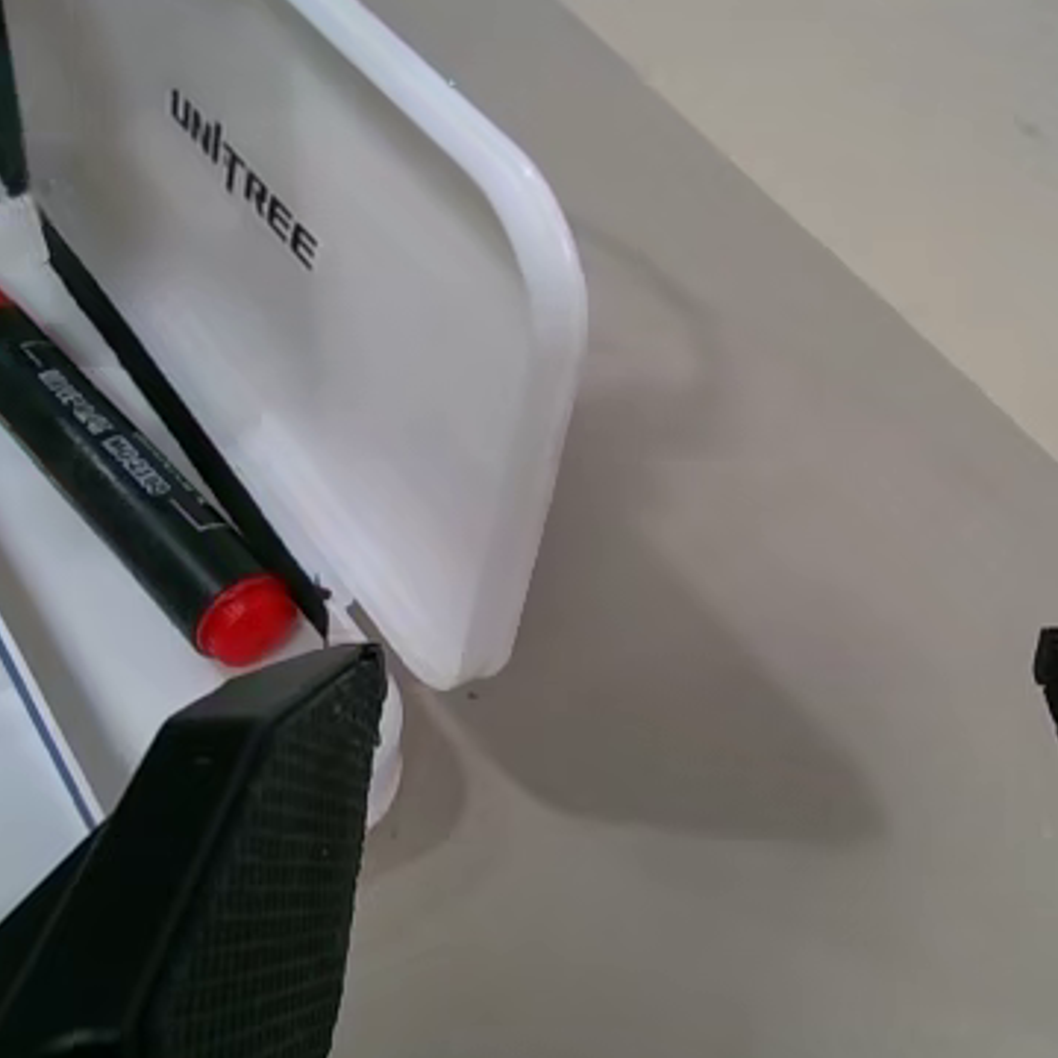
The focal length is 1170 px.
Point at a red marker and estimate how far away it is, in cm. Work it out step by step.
Pixel: (113, 471)
Edge pixels: (52, 480), (122, 418)
Apparent span = √((122 − 52)² + (480 − 418)²) = 94 px
True span ≈ 1.7 cm
Depth = focal length × true span ÷ apparent span = 1170 × 1.7 ÷ 94 = 21.2 cm
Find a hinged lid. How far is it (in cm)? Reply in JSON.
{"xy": [339, 263], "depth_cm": 17.5}
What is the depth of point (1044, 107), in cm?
42.9
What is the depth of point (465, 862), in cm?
18.2
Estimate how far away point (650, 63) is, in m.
0.398
